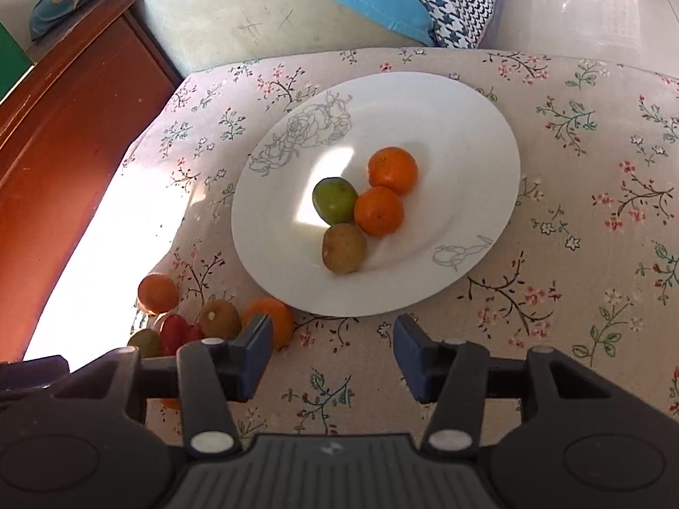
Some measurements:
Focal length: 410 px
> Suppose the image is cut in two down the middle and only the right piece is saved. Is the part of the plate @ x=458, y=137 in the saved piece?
Yes
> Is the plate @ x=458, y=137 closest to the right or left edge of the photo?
Right
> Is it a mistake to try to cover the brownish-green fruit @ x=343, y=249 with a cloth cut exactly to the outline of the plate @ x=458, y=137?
No
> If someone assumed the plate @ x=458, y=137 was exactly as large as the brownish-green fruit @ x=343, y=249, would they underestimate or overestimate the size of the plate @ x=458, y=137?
Underestimate
